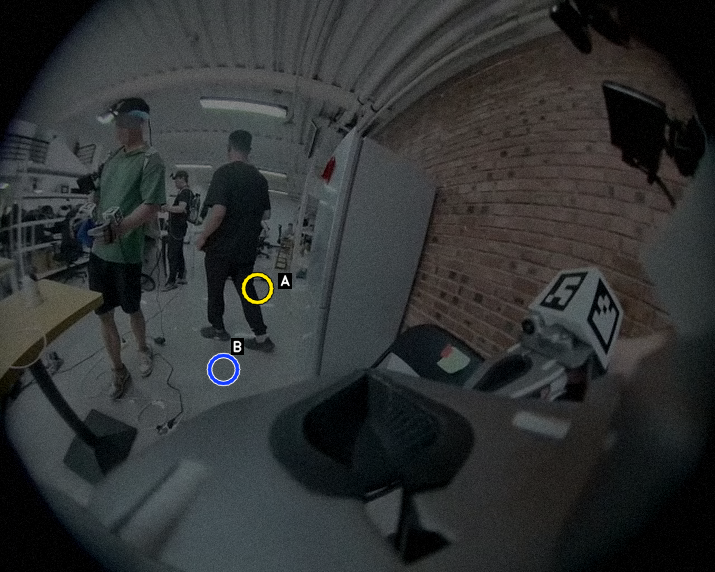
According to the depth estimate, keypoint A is 2.470 meters from the camera.
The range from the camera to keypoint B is 0.941 meters.
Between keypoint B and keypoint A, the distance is 1.765 meters.
